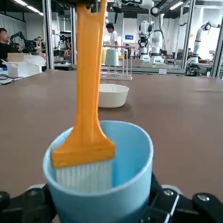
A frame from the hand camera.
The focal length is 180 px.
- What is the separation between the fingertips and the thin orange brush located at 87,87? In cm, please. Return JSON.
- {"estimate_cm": 9}
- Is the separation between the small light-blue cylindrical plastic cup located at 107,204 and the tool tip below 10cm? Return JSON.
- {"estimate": true}
